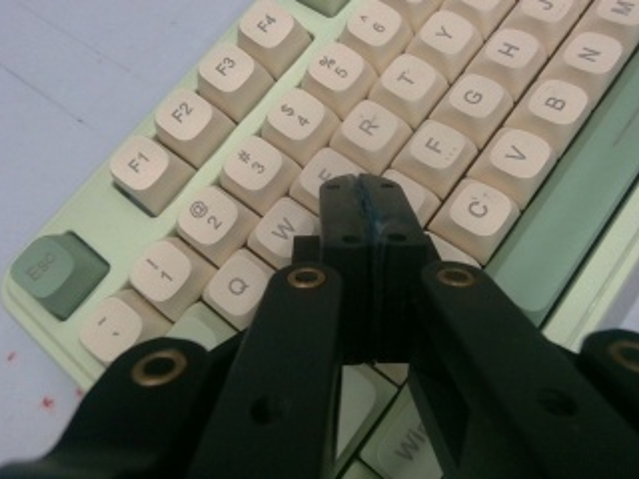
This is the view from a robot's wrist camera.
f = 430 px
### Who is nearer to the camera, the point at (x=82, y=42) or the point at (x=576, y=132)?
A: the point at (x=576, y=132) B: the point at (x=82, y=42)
A

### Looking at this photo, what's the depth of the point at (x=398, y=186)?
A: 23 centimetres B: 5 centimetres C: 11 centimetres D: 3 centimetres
C

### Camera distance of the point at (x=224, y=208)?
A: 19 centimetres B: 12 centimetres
B

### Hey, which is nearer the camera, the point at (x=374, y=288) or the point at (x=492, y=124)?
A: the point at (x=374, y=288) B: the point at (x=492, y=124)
A

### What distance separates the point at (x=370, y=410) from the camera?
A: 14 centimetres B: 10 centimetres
B

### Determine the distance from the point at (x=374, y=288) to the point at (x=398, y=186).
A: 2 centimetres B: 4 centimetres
B

